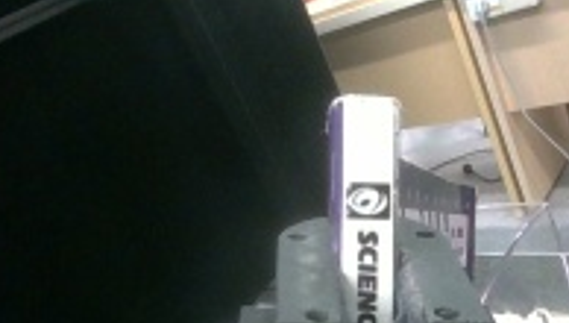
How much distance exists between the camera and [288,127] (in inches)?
64.78

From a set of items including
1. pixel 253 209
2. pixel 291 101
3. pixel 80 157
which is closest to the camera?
pixel 80 157

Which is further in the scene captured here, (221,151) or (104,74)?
(221,151)

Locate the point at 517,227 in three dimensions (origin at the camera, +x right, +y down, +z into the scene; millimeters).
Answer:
(155, 44, 418)

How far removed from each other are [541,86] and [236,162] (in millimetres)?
813

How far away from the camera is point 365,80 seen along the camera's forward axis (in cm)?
192.4

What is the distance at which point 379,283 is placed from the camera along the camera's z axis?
0.299ft

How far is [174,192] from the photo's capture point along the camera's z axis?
1.608 meters

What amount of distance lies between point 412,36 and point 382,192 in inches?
67.84

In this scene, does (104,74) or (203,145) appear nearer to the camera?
(104,74)

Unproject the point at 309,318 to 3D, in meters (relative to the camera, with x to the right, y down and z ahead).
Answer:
(0.003, 0.020, 0.080)

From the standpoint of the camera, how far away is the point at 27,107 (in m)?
1.355

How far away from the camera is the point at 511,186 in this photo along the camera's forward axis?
5.873ft

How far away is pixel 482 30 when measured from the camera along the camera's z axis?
1622 mm

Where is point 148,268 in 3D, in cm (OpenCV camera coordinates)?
(-33.0, 26.1, 153.9)

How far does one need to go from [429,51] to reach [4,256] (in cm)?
116.7

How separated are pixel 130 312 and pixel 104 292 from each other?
0.294ft

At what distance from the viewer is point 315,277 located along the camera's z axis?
8.9 cm

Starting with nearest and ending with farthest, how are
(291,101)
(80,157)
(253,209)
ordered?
(80,157)
(291,101)
(253,209)

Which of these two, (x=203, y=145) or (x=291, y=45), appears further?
(x=203, y=145)

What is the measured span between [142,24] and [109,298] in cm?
64.7

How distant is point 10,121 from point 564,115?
59.65 inches

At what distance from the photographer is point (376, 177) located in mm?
93
